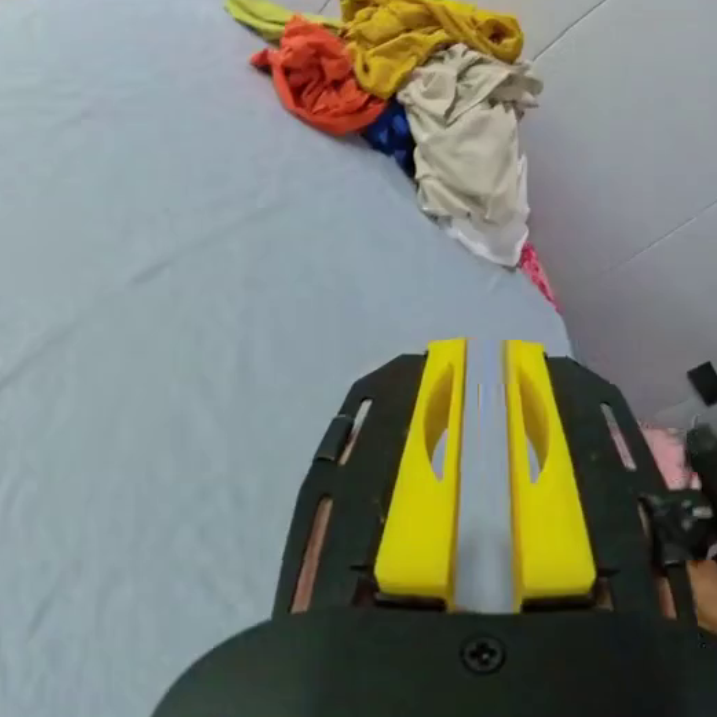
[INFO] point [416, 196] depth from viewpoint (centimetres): 64.1
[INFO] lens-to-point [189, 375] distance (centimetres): 33.2
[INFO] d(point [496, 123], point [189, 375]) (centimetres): 55.2
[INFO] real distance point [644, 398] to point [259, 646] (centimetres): 140.6
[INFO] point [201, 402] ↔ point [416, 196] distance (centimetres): 49.9
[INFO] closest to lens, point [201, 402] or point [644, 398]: point [201, 402]
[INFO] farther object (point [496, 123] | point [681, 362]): point [681, 362]
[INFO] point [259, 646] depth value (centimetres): 5.2
